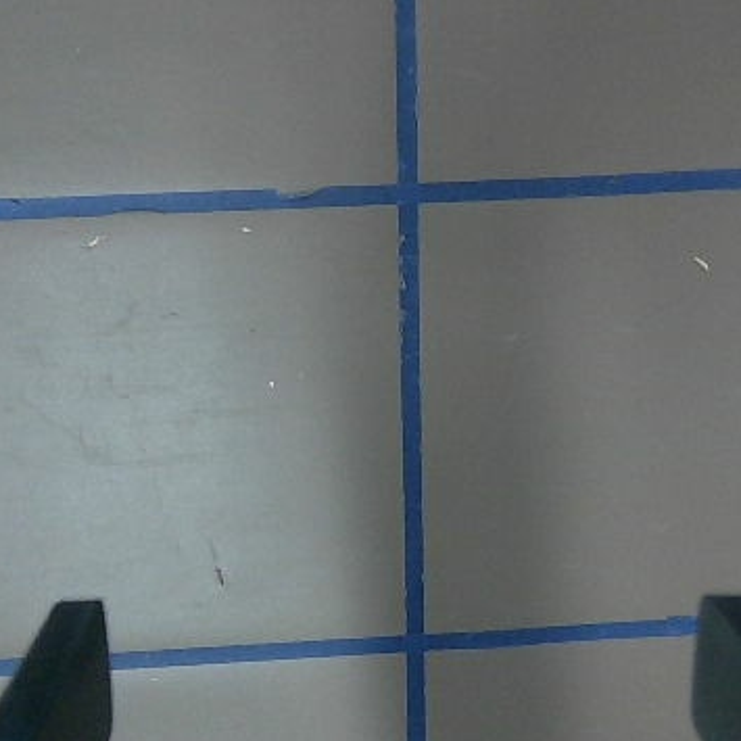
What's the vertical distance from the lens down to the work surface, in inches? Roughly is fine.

19

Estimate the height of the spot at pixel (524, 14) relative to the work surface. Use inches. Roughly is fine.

0

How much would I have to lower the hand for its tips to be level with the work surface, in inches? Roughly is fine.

13

